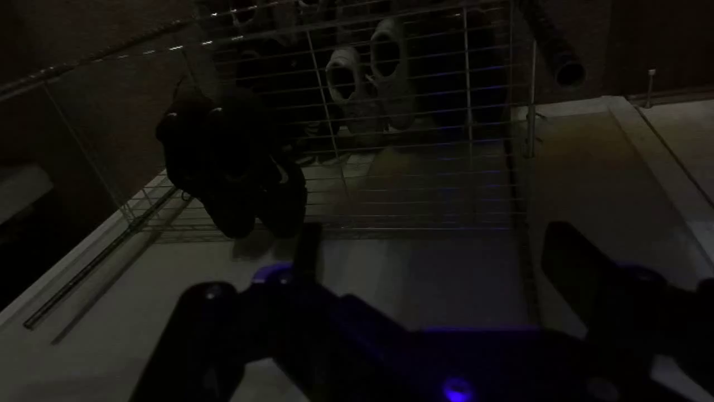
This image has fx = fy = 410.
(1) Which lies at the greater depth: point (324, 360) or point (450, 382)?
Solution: point (324, 360)
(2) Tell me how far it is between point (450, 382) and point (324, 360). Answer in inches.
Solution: 1.5 inches
